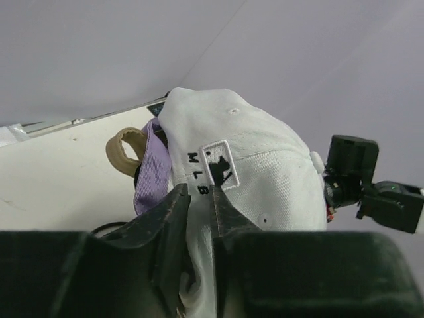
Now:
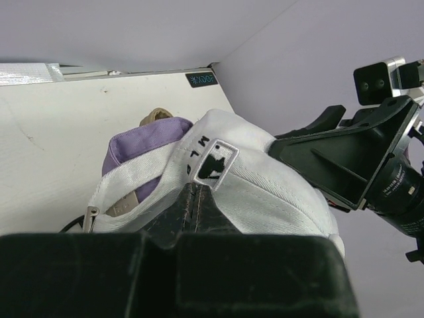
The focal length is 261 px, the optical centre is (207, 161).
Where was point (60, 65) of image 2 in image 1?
[22, 125]
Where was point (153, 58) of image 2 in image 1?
[112, 99]
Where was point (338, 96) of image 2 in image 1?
[291, 91]
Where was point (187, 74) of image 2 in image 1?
[148, 107]
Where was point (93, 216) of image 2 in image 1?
moved
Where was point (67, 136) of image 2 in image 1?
[47, 191]
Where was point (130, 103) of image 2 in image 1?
[102, 144]
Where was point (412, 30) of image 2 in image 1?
[333, 21]
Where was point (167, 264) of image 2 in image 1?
on the gripper
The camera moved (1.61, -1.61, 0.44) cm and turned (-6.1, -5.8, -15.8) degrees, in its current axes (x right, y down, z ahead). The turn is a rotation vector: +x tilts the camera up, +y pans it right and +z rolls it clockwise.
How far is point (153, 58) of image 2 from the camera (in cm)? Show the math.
In image 1: (112, 99)
Lens distortion: small
With the camera's turn undone = (112, 99) rotated by (6.1, 5.8, 15.8) degrees = (162, 51)
Disparity in x = 162 − 153 = 9 px, too small to triangulate
Depth by eye ≈ 48.2 cm
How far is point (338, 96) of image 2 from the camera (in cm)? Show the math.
In image 1: (291, 91)
Lens distortion: small
With the camera's turn undone = (291, 91) rotated by (6.1, 5.8, 15.8) degrees = (345, 88)
Disparity in y = 88 − 96 = -8 px, too small to triangulate
Depth by eye ≈ 55.5 cm
